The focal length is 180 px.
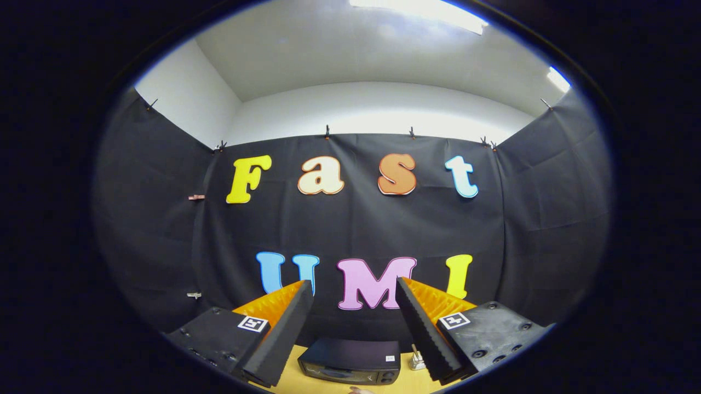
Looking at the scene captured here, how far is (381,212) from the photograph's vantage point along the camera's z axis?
76.2 centimetres

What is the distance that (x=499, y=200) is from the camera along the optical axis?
2.400 feet

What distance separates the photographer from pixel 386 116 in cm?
132.9

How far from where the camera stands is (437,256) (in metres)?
0.690

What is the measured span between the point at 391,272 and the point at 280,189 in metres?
0.677

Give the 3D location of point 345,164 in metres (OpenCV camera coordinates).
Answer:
(-0.049, -0.192, 0.825)

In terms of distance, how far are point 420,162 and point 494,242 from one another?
25.02 inches

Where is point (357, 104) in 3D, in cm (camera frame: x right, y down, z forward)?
(1.6, -98.8, 138.4)

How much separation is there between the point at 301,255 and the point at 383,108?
1458 millimetres

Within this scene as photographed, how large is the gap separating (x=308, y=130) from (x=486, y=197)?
4.580ft

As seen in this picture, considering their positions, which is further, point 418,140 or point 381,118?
point 381,118

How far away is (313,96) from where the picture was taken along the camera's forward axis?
4.778ft

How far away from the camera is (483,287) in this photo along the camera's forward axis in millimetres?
618

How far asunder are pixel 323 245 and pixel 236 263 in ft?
1.656

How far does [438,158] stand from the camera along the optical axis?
824mm

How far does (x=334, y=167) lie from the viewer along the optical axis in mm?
823

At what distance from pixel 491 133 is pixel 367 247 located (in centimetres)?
174.7

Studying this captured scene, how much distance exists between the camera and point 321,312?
25.59 inches

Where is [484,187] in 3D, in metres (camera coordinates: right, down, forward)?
(0.694, -0.072, 0.761)

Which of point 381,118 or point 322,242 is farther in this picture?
point 381,118
